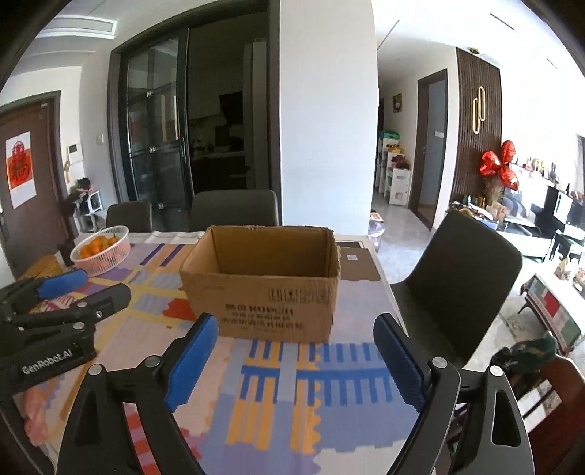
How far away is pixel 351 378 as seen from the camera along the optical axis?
11.87 inches

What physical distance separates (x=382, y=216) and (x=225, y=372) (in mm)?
2997

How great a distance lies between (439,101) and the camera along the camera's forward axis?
2.079 m

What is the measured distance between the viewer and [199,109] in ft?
5.053

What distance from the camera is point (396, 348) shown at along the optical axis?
0.286 feet

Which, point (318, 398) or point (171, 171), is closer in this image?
point (318, 398)

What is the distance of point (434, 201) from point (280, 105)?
2.744m

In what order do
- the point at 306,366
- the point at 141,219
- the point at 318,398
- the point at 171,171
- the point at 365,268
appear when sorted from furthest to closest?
the point at 171,171, the point at 141,219, the point at 365,268, the point at 306,366, the point at 318,398

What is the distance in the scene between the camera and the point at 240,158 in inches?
105.12

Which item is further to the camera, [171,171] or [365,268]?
[171,171]

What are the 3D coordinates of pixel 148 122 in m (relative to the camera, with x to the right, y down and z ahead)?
(-1.210, -1.061, 1.337)

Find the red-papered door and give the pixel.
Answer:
(20, 172)

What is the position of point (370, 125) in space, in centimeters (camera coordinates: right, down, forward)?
(45.6, -77.1, 116.8)

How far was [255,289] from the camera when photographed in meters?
0.299

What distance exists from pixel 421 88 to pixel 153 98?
3.362 m

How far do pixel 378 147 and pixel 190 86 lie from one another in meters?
3.254

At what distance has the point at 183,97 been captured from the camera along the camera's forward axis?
4.005ft

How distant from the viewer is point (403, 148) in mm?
3215
